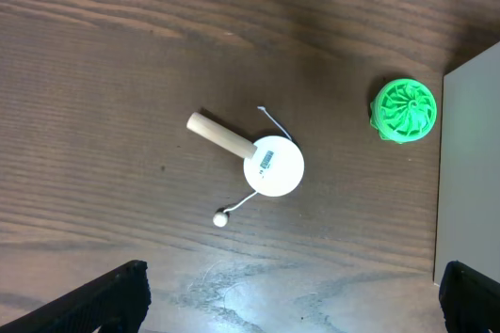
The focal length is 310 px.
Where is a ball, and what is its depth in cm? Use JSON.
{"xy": [405, 111], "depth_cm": 24.5}
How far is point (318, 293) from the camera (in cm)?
26.1
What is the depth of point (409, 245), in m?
0.27
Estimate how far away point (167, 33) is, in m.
0.26
